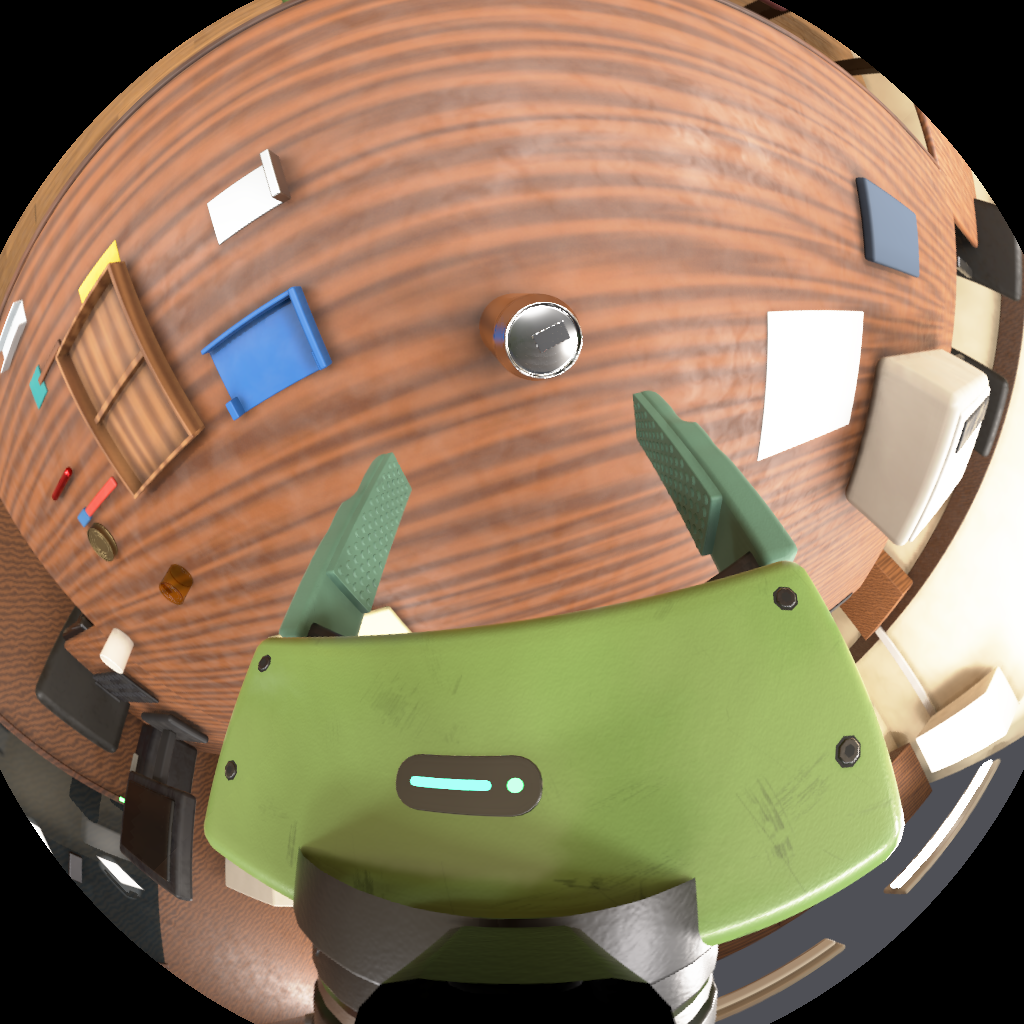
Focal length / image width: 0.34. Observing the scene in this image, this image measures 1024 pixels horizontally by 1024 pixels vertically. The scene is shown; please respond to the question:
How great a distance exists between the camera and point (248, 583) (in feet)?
1.40

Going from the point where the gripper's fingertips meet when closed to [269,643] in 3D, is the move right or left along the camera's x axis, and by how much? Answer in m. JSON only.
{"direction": "left", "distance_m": 0.053}

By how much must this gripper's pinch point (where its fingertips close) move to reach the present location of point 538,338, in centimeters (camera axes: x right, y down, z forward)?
(1.7, -8.7, 6.8)

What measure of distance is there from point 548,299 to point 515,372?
5.8 centimetres

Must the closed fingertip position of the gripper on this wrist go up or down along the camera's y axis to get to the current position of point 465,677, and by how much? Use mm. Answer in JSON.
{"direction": "down", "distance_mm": 52}

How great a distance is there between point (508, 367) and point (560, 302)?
0.197 ft

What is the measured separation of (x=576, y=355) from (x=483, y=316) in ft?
0.35

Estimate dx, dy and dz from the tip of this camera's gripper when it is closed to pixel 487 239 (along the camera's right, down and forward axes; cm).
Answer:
(-2.4, -22.6, 10.9)

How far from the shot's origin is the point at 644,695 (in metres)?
0.04

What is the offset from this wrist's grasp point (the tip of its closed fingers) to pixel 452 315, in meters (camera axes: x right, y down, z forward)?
(-0.058, -0.160, 0.149)

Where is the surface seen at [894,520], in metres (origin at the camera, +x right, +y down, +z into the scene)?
(0.884, 0.020, 0.443)

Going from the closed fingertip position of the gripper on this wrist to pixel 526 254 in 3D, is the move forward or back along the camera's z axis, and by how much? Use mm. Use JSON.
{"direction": "forward", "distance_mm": 124}

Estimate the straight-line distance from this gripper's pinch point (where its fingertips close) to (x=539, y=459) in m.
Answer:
0.27

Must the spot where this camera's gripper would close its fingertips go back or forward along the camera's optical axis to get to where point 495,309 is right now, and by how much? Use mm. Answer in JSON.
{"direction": "forward", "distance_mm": 90}

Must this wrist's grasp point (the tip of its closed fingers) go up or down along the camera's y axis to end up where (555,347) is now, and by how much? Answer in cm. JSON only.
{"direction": "up", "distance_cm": 8.4}

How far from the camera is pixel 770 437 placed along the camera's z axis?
45.1 cm

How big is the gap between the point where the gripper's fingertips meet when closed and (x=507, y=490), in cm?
28.0

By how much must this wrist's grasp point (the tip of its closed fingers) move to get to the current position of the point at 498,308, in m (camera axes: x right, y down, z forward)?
(-0.011, -0.121, 0.082)

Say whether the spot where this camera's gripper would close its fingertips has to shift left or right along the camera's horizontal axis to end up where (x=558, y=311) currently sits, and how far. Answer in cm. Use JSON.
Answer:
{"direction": "right", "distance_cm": 3.1}

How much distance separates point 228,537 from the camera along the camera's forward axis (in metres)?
0.38
